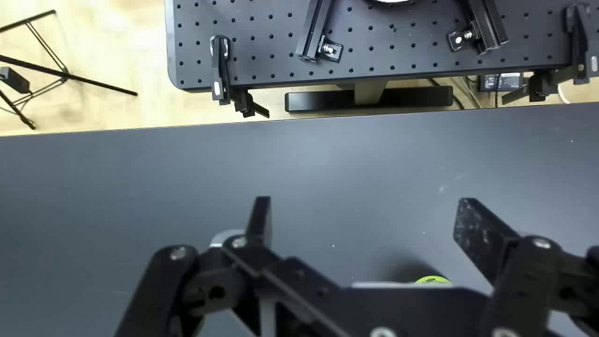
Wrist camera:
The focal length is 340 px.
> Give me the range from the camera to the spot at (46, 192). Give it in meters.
0.649 m
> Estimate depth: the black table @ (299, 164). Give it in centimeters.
56.9 cm
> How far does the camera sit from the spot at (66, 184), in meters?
0.641 m
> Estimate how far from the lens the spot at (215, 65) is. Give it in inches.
20.6 in
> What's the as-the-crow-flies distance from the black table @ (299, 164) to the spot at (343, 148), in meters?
0.076 m
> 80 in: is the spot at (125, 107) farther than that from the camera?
nope
